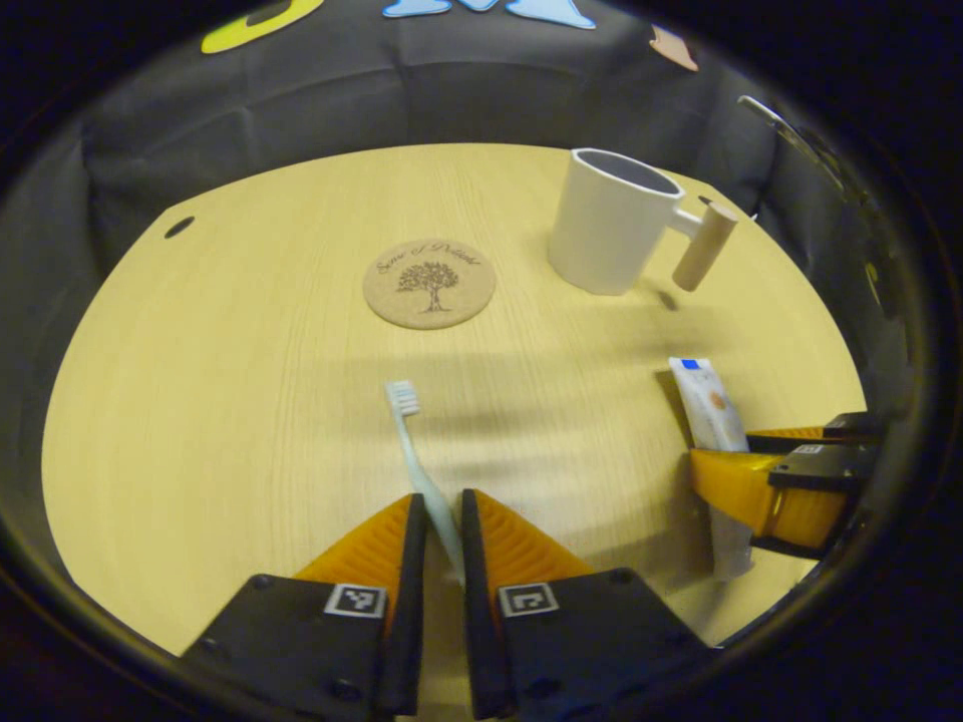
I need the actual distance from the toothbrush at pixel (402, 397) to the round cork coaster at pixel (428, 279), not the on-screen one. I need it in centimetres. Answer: 10.7 cm
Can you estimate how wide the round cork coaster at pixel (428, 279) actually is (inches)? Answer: 3.9 in
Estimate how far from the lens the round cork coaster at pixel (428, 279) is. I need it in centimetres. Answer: 23.4 cm
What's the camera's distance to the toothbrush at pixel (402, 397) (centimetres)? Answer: 18.9 cm
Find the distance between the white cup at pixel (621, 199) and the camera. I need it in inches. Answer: 6.0 in
